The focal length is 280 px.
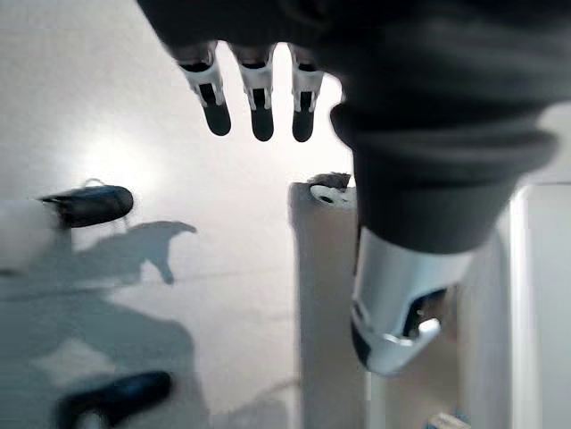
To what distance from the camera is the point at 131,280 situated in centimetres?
54.7

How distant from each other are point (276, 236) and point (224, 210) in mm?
131

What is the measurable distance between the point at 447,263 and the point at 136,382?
0.645 meters

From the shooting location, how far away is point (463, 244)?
7.1 cm

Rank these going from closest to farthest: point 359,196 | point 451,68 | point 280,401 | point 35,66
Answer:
point 451,68 → point 359,196 → point 35,66 → point 280,401

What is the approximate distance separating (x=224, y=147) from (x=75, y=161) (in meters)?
0.279

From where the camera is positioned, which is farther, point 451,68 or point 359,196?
point 359,196

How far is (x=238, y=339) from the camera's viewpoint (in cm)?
61.7

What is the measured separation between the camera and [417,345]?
0.299ft

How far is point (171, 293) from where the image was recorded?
1.880ft

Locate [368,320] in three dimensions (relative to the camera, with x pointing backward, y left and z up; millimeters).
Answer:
(-92, -26, -30)

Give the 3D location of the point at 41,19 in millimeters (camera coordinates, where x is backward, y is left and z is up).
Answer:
(-514, 476, 400)

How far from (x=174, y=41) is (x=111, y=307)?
1.935 ft

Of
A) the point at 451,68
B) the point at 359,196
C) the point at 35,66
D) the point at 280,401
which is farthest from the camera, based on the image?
the point at 280,401

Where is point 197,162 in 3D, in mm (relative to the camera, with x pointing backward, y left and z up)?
(-586, 198, 143)

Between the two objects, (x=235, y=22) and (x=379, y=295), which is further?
(x=379, y=295)

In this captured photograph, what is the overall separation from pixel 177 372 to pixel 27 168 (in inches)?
18.92

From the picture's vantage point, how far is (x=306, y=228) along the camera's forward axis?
0.666 meters

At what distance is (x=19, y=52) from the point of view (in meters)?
0.502

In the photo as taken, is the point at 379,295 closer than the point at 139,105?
Yes

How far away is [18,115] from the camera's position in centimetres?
50.1

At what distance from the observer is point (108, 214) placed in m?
0.453

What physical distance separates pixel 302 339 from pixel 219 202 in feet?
1.229
